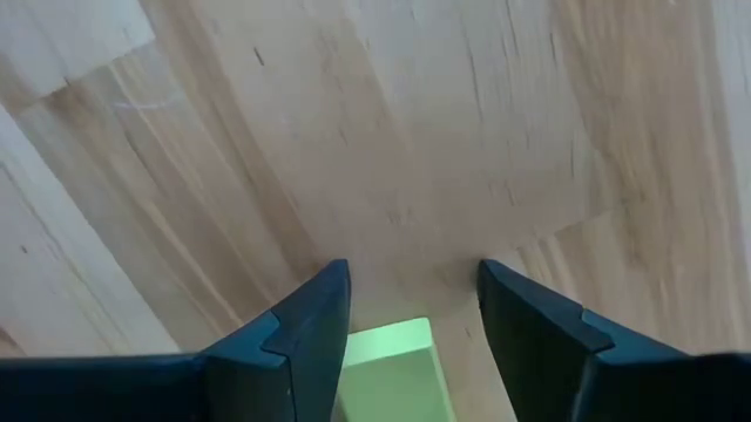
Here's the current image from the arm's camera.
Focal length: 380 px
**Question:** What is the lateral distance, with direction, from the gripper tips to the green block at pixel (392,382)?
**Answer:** Around 0.8 cm to the left.

